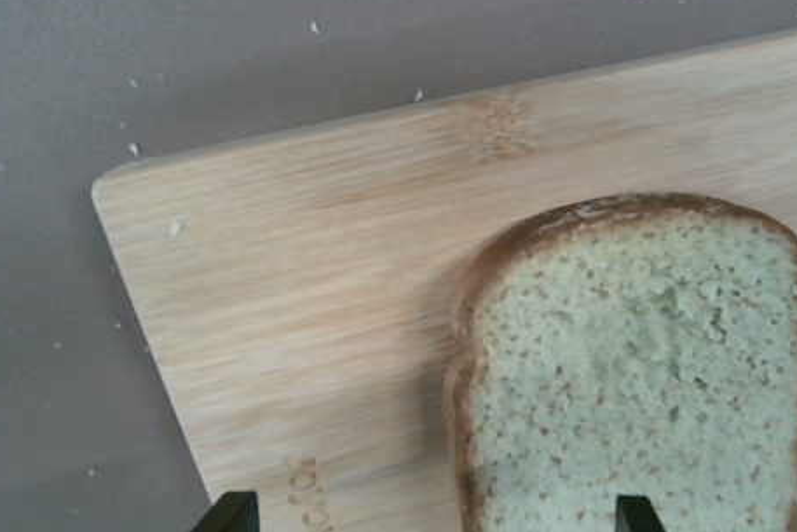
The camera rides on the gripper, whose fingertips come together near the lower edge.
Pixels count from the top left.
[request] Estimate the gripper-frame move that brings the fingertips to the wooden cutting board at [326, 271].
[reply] left by 30 millimeters / up by 58 millimeters / forward by 18 millimeters
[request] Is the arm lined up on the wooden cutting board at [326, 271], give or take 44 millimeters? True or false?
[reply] false
